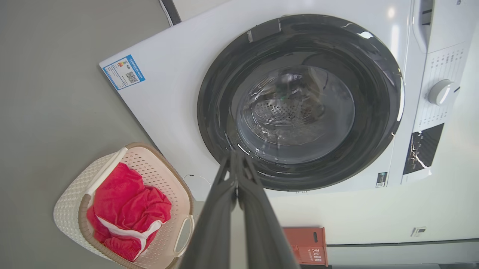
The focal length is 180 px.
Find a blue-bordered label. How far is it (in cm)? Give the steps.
Pixel: (122, 71)
Opposite edges: (117, 61), (129, 85)
Span in pixels = sqrt((129 - 117)**2 + (85 - 61)**2) = 27 px
True span ~ 6.8 cm
Distance from the camera = focal length * true span / span in pixels = 180 * 6.8 / 27 = 45.3 cm
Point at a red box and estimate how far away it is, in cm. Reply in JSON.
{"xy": [307, 238], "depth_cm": 154.1}
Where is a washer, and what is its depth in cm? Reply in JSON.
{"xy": [290, 80], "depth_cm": 44.6}
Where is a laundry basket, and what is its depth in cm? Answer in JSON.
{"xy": [139, 155], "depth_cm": 46.7}
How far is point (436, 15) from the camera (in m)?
0.31
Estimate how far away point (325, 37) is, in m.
0.34
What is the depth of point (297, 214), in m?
1.50
